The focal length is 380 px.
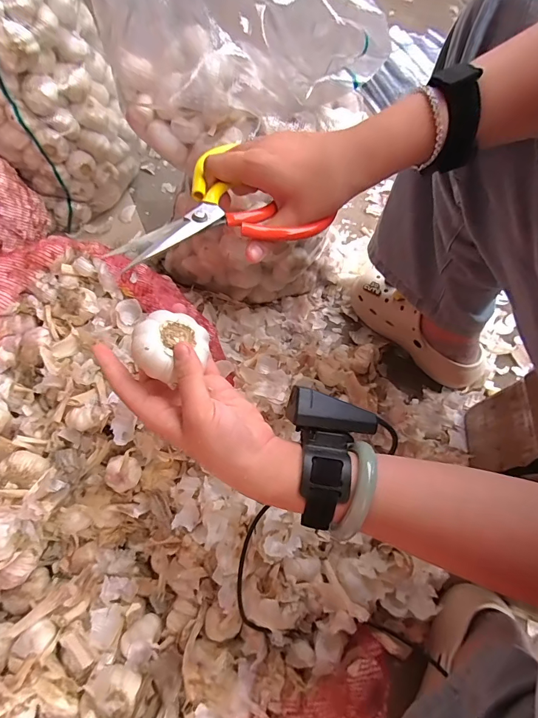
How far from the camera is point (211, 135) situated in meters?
0.479

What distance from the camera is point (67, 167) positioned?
0.644 metres

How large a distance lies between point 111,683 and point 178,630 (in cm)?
7.6

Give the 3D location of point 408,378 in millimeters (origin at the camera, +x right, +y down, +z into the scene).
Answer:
(238, 33, 648)

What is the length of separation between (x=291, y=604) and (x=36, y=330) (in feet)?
1.562

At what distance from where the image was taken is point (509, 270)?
0.375 meters

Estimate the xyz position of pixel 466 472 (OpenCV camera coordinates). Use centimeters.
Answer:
(15.2, 8.7, 29.1)

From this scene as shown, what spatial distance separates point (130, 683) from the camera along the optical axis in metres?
0.399

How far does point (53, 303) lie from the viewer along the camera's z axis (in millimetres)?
536

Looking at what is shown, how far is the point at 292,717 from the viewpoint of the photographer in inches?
16.40

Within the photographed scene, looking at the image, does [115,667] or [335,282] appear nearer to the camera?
[115,667]

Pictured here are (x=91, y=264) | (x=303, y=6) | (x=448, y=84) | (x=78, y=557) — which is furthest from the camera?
(x=91, y=264)

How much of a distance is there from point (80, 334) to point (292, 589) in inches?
16.52

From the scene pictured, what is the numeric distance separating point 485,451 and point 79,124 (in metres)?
0.816

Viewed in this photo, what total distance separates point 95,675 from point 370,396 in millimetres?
466

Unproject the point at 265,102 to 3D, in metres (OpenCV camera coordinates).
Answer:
(-0.005, -0.318, 0.469)

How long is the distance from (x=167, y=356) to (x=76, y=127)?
0.562 meters

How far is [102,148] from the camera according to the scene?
66.5 cm

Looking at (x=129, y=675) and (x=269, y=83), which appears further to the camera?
(x=269, y=83)

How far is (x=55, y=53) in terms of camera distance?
559mm

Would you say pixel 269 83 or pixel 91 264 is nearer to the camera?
pixel 269 83

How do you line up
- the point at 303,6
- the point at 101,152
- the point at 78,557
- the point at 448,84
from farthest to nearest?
the point at 101,152 > the point at 78,557 > the point at 303,6 > the point at 448,84

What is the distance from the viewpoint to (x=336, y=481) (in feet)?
0.891
